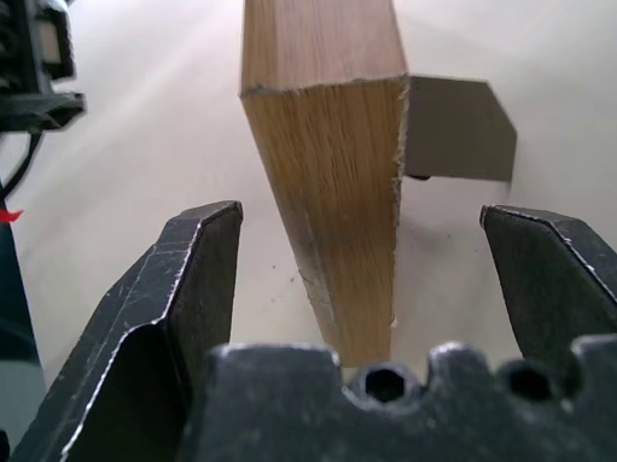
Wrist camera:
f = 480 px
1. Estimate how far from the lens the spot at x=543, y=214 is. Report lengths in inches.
3.4
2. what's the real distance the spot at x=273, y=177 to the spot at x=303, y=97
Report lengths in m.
0.020
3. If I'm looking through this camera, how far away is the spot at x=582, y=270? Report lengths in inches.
2.6
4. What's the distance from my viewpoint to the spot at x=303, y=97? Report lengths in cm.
8.2
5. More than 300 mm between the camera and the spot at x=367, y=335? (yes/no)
No
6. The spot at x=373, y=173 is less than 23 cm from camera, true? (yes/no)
Yes
